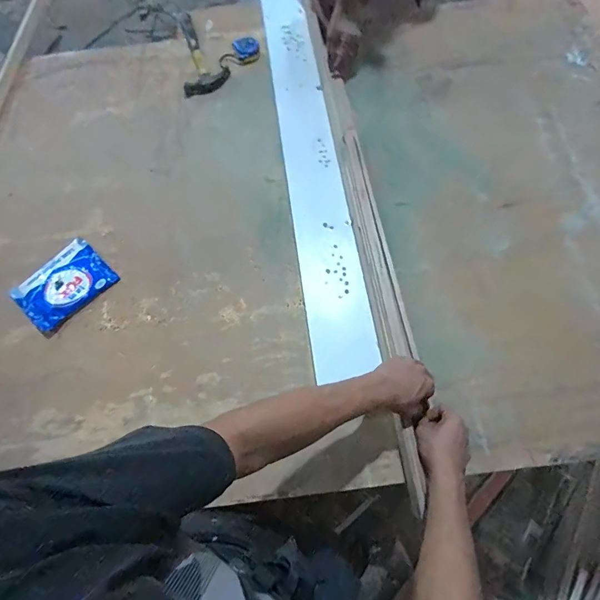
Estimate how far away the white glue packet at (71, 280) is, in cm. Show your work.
Edges: (26, 317), (100, 257)
Physical span across the view ≈ 20.1 cm
Span in the image = √((100 - 26)² + (317 - 257)²) = 95 px
Focal length ≈ 360 px
Depth = focal length · physical span / span in the image = 360 · 20.1 / 95 = 76.2 cm
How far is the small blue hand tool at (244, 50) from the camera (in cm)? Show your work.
Edges: (245, 36), (245, 64)
Physical span across the view ≈ 7.8 cm
Span in the image = 64 - 36 = 28 px
Depth = focal length · physical span / span in the image = 360 · 7.8 / 28 = 100.3 cm
